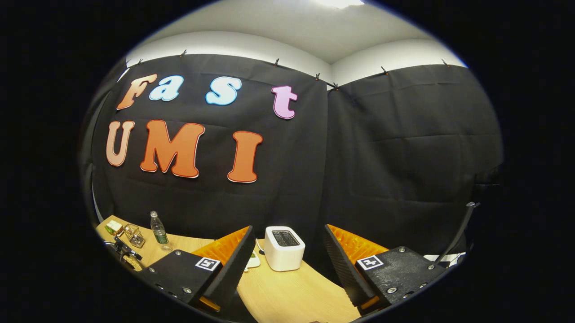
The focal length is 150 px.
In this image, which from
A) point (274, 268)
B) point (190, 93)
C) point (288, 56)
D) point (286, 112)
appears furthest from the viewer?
point (288, 56)

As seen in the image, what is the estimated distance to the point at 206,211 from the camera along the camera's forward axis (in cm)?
57.2

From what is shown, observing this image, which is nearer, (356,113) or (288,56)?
(356,113)

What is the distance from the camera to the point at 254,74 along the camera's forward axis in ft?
2.288

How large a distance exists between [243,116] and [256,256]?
0.743m

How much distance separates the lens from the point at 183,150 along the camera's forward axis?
1.695 feet

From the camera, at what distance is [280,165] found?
77.0cm

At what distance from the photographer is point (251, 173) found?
0.687 meters

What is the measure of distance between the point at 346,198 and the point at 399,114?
2.029 feet

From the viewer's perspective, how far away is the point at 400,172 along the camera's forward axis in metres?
0.538

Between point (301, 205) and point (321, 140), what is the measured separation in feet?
1.610

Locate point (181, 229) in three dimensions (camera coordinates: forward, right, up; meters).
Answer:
(0.496, -0.535, -0.369)

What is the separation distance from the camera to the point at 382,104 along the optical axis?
0.626 meters

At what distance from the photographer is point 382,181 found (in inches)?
23.99

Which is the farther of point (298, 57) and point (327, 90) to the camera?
point (298, 57)

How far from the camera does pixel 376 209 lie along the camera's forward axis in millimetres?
600

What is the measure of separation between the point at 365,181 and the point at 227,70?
3.521ft

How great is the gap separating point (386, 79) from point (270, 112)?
2.575 feet

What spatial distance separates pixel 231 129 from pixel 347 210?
79.2 cm

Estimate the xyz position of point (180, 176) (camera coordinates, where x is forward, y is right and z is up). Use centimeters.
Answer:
(51.3, -48.4, -6.2)

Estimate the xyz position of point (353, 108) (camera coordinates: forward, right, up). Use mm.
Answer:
(814, 434, 426)

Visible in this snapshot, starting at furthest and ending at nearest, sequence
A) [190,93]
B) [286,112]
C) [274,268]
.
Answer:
[286,112]
[190,93]
[274,268]

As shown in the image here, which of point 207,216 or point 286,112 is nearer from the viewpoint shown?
point 207,216
